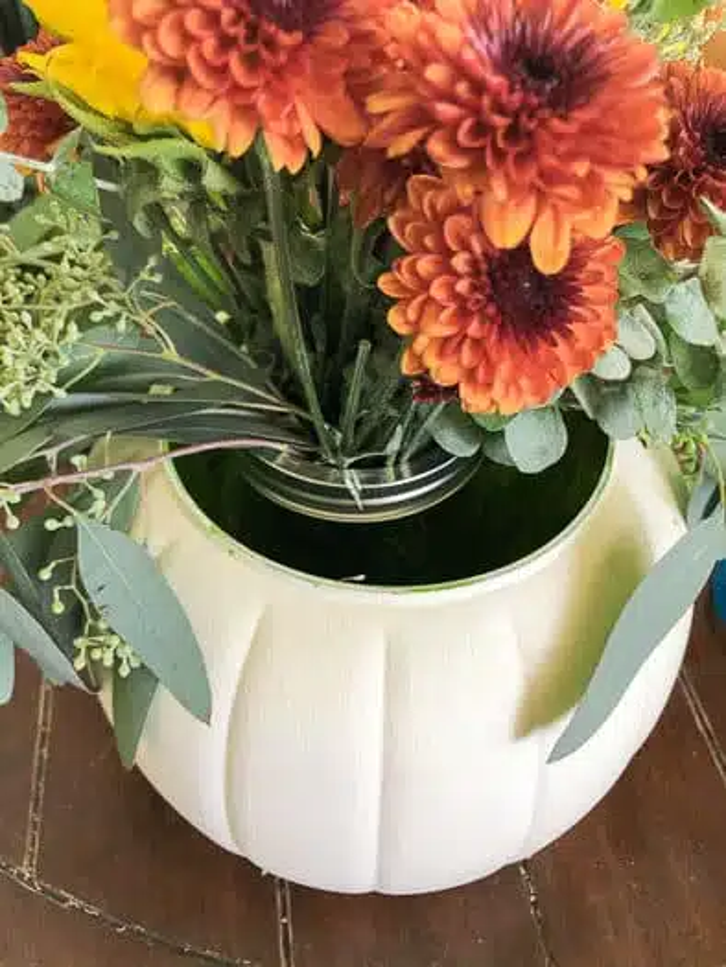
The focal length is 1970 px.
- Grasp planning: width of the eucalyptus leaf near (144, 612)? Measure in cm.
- 2.3 centimeters
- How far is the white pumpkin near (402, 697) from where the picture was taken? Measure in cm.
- 65.6 centimeters
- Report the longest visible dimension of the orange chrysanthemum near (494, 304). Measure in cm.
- 6.5 centimeters
